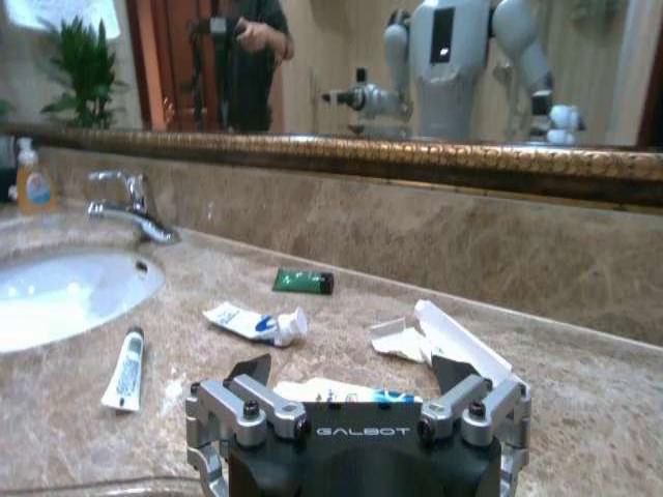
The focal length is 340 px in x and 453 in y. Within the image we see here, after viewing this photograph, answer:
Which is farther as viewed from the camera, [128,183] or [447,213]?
[128,183]

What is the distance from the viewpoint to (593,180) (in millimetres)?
367

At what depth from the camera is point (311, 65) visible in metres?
2.203

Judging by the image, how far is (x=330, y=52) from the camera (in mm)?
2232

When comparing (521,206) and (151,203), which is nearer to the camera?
(521,206)

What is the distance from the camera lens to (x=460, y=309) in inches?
19.29

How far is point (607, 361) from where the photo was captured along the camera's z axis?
381 millimetres

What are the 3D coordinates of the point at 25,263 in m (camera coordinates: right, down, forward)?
(-0.658, 0.012, 0.713)

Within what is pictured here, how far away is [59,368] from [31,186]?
83.1 centimetres

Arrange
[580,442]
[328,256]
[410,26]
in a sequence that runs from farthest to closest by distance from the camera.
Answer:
[410,26] → [328,256] → [580,442]

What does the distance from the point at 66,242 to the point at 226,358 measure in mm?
595

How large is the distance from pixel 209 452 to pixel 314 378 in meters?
0.236

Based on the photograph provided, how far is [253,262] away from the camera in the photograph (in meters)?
0.655

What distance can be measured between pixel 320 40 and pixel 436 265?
6.854 ft

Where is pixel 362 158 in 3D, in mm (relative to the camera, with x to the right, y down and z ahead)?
(44, -113, 520)

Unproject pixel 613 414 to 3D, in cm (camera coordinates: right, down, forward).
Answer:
(27.3, 11.6, 32.4)

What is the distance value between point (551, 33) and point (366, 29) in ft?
3.373

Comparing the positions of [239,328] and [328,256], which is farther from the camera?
[328,256]

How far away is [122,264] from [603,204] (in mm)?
822

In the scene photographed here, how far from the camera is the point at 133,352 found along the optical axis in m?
0.403

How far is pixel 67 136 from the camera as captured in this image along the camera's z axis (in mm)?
909

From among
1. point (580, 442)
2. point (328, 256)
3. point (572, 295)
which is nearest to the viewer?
point (580, 442)

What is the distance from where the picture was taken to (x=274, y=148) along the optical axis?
573mm
